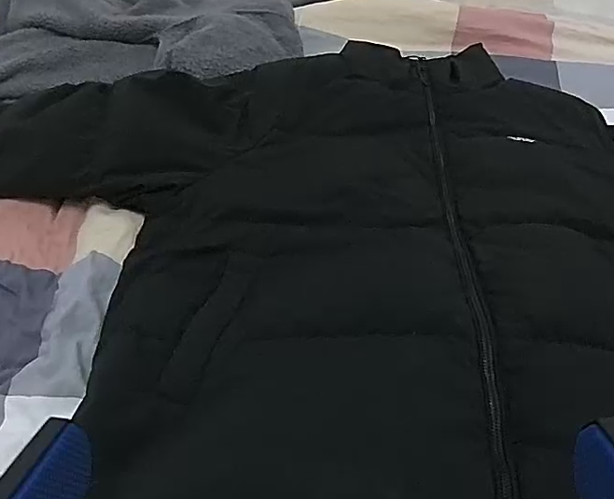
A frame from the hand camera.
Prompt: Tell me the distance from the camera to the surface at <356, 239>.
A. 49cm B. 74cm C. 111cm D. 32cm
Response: A.

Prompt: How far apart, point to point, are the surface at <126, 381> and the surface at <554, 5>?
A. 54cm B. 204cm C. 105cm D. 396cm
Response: C.

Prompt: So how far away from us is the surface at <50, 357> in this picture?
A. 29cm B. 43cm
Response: B.

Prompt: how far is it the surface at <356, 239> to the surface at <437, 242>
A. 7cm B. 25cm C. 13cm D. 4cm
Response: A.

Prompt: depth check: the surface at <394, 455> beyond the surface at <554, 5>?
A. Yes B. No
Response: B.

